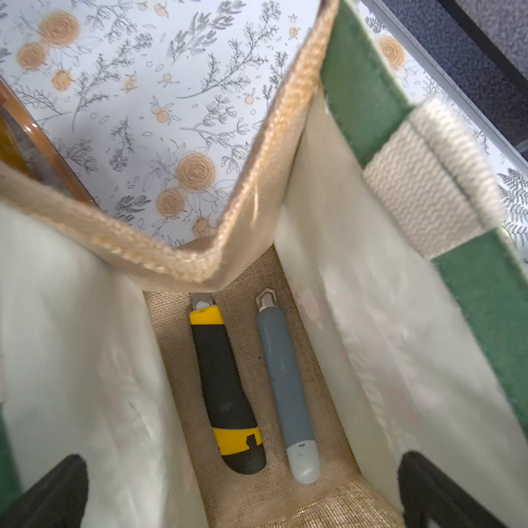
The yellow-and-black knife near column 227, row 391 — how far ahead of the fingertips along the approach axis? Round it. Write numbers in words. Answer: Sixteen centimetres.
From fingertips to the grey knife near column 286, row 391, what's the distance? Round it. Write numbers in words. Answer: Twenty-two centimetres.
Must the end effector translate rightward to align with the yellow-and-black knife near column 227, row 391? (yes/no) Answer: No.
